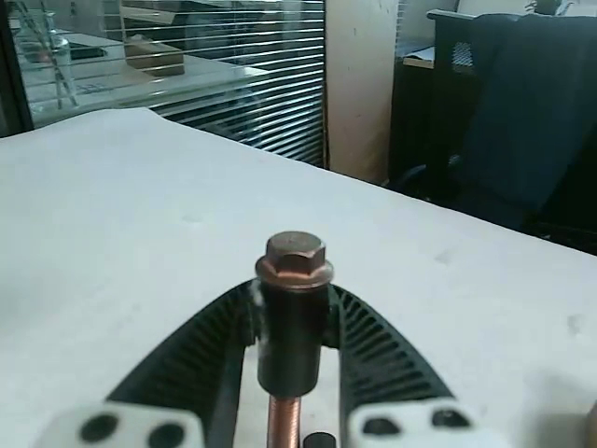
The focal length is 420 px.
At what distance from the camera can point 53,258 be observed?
35.5cm

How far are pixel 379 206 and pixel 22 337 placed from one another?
0.336 meters

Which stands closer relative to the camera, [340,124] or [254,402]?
[254,402]

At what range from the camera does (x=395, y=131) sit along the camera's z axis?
1703 mm

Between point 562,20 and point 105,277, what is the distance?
1.603ft

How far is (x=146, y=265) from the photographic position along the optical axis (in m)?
0.351

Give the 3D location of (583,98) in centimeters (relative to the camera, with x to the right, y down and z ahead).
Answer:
(28.3, -12.9, 43.2)

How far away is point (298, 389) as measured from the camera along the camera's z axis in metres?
0.125

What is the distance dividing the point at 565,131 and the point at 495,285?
0.211 meters

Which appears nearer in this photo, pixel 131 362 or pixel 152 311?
pixel 131 362

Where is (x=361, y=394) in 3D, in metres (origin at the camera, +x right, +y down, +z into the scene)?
(0.011, 0.034, 0.085)

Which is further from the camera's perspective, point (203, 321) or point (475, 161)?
point (475, 161)

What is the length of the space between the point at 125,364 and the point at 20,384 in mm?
59

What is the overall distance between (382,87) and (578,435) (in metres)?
1.420

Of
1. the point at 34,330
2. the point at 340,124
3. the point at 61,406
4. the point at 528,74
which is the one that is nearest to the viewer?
the point at 61,406

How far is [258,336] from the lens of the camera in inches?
4.80

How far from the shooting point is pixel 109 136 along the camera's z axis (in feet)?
1.976

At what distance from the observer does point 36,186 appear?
46.3cm

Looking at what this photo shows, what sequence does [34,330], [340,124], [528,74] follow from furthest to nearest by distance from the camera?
[340,124] → [528,74] → [34,330]

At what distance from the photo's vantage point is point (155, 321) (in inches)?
11.72

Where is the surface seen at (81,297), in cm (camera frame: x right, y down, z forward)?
(-16.8, 5.4, 31.6)

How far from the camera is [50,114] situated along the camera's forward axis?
71.0cm

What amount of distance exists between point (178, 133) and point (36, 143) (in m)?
0.184
